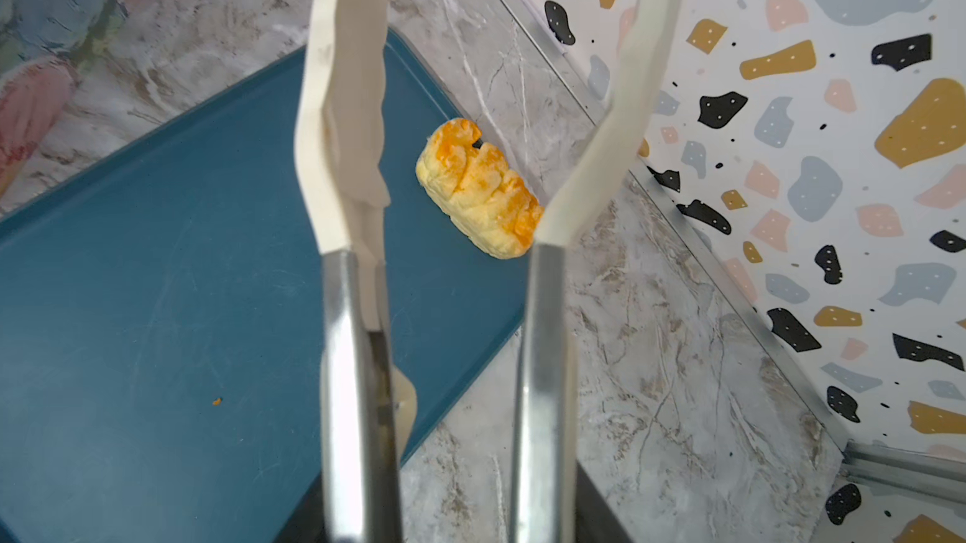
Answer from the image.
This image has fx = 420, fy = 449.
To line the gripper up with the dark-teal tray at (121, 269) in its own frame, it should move 212mm to the left and 57mm down.
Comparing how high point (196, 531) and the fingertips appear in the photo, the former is lower.
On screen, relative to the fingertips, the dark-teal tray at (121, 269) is higher.
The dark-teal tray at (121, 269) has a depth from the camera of 265mm.
